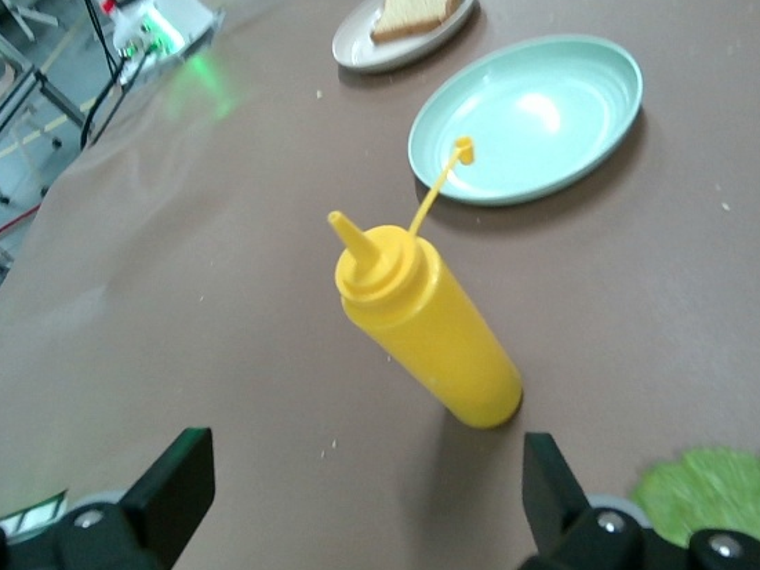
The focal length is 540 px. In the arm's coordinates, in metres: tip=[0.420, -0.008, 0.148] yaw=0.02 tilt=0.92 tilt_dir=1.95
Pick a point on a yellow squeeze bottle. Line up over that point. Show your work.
Yellow squeeze bottle: pixel (400, 291)
Where the gripper would land: (517, 549)
Gap right in the picture: about 0.003 m
Gap up in the picture: about 0.065 m
Picture right, in the arm's axes = (cos(yaw), sin(yaw)) = (cos(0.02), sin(0.02)) = (1.000, 0.020)
Picture up, in the arm's axes = (-sin(yaw), cos(yaw)) = (-0.020, 1.000)
Move = gap right * picture right + gap up * picture up = 0.003 * (1.000, 0.020) + 0.065 * (-0.020, 1.000) = (0.002, 0.065) m
New position = tip + move = (0.420, -0.008) + (0.002, 0.065) = (0.422, 0.057) m
Distance to move = sqrt(0.002^2 + 0.065^2) = 0.065 m
Lined up already (within 0.02 m)? 0.065 >= 0.02, so no
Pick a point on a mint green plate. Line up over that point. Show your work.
Mint green plate: pixel (545, 105)
Where the gripper would land: (517, 549)
Gap right in the picture: about 0.078 m
Gap up in the picture: about 0.340 m
Picture right, in the arm's axes = (cos(yaw), sin(yaw)) = (cos(0.02), sin(0.02)) = (1.000, 0.020)
Picture up, in the arm's axes = (-sin(yaw), cos(yaw)) = (-0.020, 1.000)
Move = gap right * picture right + gap up * picture up = 0.078 * (1.000, 0.020) + 0.340 * (-0.020, 1.000) = (0.071, 0.342) m
New position = tip + move = (0.420, -0.008) + (0.071, 0.342) = (0.491, 0.334) m
Distance to move = sqrt(0.071^2 + 0.342^2) = 0.349 m
Lined up already (within 0.02 m)? 0.349 >= 0.02, so no
